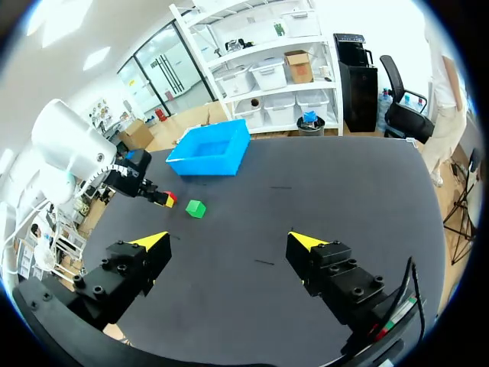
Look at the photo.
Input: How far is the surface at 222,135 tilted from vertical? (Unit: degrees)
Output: Around 5°.
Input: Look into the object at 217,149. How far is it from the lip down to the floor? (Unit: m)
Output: Around 0.069 m.
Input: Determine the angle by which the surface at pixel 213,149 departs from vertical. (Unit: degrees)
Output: Around 87°.
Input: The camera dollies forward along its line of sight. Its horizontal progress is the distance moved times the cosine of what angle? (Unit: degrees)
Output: Around 45°.
